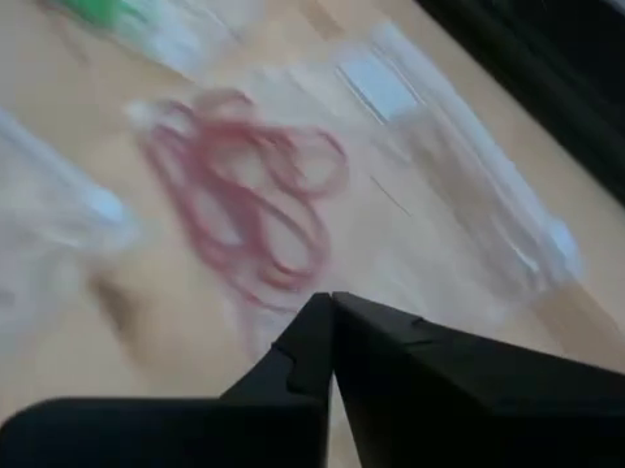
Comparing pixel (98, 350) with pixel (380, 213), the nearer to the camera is pixel (98, 350).
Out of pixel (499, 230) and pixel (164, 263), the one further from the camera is pixel (499, 230).
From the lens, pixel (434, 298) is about 18.8 cm away.
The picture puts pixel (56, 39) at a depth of 21.2 cm.
